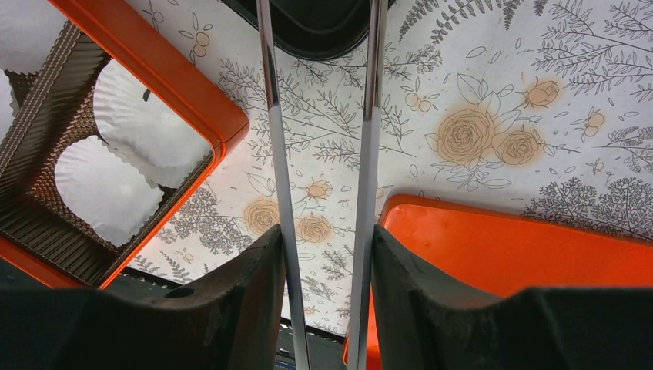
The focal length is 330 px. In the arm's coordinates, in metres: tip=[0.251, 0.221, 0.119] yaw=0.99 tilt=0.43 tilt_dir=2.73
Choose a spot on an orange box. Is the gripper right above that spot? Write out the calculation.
Orange box: at (51, 244)
Spot straight below the gripper: (341, 146)
Gap right in the image ≈ -0.238 m
Gap up in the image ≈ -0.075 m
Image right, in the arm's axes = (cos(yaw), sin(yaw)) = (cos(0.99), sin(0.99)) = (0.549, 0.836)
Image up, in the arm's axes = (-sin(yaw), cos(yaw)) = (-0.836, 0.549)
Move = gap right × image right + gap up × image up = -0.238 × (0.549, 0.836) + (-0.075) × (-0.836, 0.549) = (-0.068, -0.240) m
New position = tip + move = (0.251, 0.221) + (-0.068, -0.240) = (0.183, -0.019) m
Length of the move = √((-0.068)² + (-0.240)²) = 0.249 m
Lined up (within 0.02 m)? 0.249 ≥ 0.02, so no
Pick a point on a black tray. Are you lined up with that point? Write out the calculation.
Black tray: at (320, 27)
Spot straight below the gripper: (341, 146)
Gap right in the image ≈ -0.014 m
Gap up in the image ≈ 0.083 m
Image right, in the arm's axes = (cos(yaw), sin(yaw)) = (cos(0.99), sin(0.99)) = (0.549, 0.836)
Image up, in the arm's axes = (-sin(yaw), cos(yaw)) = (-0.836, 0.549)
Move = gap right × image right + gap up × image up = -0.014 × (0.549, 0.836) + 0.083 × (-0.836, 0.549) = (-0.077, 0.034) m
New position = tip + move = (0.251, 0.221) + (-0.077, 0.034) = (0.174, 0.255) m
Length of the move = √((-0.077)² + 0.034²) = 0.084 m
Lined up (within 0.02 m)? 0.084 ≥ 0.02, so no
